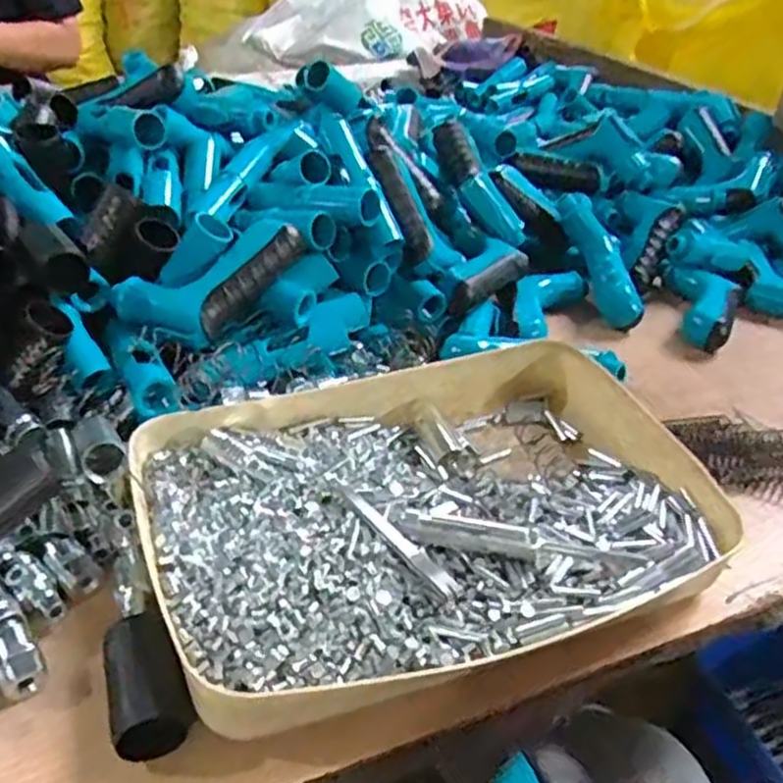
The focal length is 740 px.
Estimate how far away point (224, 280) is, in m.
0.522
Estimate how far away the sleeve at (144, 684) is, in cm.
36.3
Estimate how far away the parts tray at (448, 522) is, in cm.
46.3
